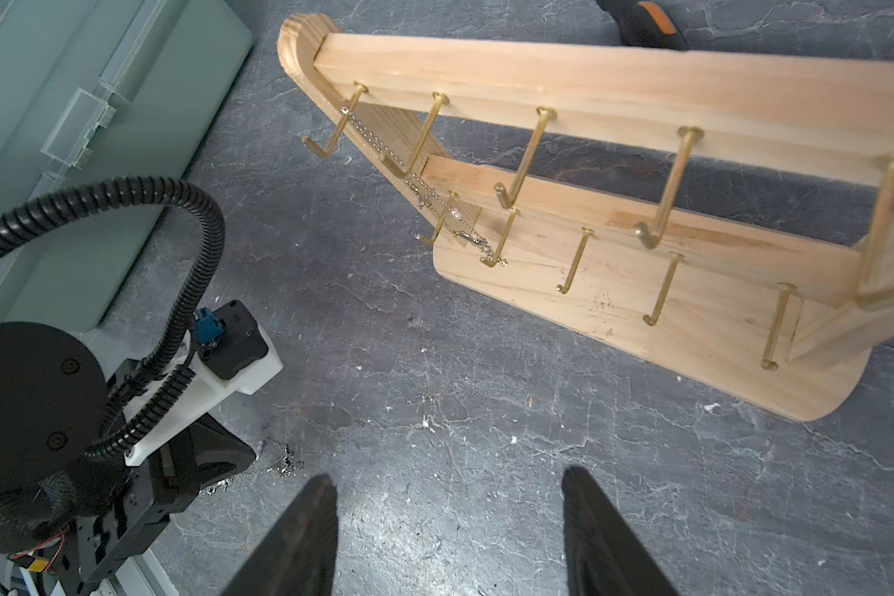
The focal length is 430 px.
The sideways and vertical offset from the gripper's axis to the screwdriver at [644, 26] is 5.3 inches to the right and 3.7 inches up.
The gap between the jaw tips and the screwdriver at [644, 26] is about 12.4 inches.
